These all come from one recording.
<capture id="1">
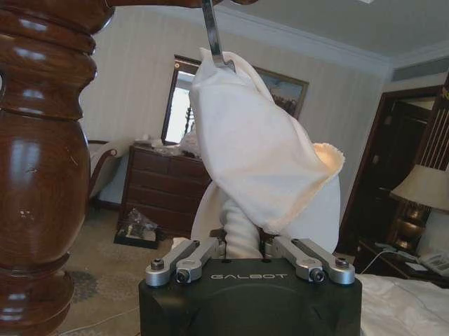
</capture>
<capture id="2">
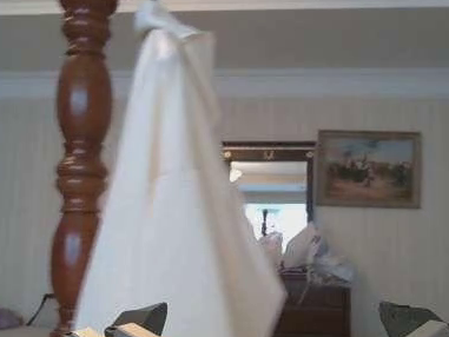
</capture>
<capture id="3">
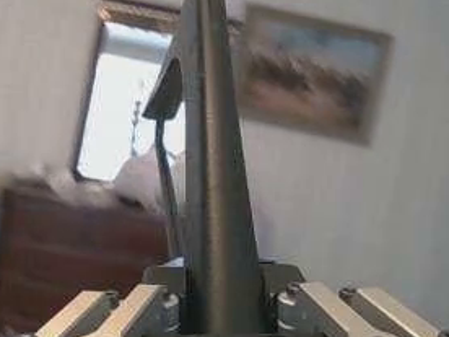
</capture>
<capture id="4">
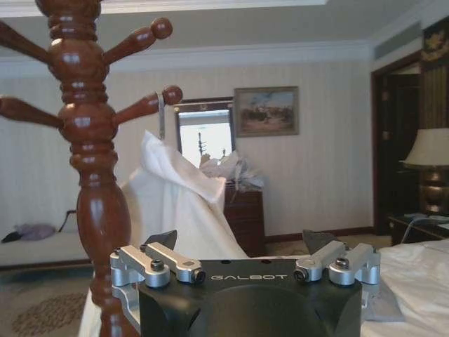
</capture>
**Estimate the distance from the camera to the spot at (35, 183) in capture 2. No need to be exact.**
approximately 394 cm

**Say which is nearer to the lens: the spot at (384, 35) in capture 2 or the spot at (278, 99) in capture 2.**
the spot at (384, 35) in capture 2

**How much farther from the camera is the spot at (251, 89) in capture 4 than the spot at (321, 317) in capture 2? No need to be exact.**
45 cm

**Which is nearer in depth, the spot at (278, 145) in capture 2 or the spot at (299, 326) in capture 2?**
the spot at (299, 326) in capture 2

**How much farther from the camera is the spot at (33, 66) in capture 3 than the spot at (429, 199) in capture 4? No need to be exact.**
94 cm

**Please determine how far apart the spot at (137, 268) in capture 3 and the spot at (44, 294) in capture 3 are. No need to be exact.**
approximately 44 cm

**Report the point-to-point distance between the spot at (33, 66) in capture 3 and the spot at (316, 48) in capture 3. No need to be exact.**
approximately 151 cm

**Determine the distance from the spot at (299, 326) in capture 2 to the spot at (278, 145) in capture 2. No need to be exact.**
approximately 142 cm

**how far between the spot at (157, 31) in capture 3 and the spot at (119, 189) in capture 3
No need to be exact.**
approximately 86 cm

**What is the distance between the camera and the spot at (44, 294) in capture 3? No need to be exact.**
approximately 289 cm

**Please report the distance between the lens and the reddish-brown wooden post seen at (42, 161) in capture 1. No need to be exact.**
approximately 21 cm

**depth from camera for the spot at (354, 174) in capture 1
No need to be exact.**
approximately 358 cm

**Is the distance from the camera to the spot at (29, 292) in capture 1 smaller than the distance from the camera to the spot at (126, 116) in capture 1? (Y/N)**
Y

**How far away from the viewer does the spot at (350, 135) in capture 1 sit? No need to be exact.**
approximately 347 cm

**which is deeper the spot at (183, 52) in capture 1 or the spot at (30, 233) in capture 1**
the spot at (183, 52) in capture 1

